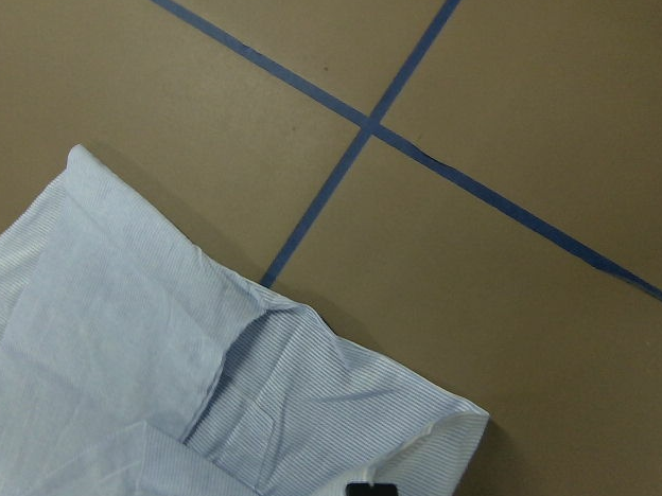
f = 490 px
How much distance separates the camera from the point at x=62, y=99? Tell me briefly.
Estimated at 44.4 cm.
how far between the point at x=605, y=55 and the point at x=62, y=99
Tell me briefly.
Best guess: 45.2 cm.
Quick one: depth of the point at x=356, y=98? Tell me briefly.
Close to 38.9 cm.
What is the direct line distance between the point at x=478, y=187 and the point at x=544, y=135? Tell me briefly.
roughly 6.0 cm
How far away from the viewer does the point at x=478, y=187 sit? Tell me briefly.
About 36.1 cm from the camera.
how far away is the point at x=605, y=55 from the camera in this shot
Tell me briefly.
It's 35.5 cm away.
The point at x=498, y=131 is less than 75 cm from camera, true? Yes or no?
yes
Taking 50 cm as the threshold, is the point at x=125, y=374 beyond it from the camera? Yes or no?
no
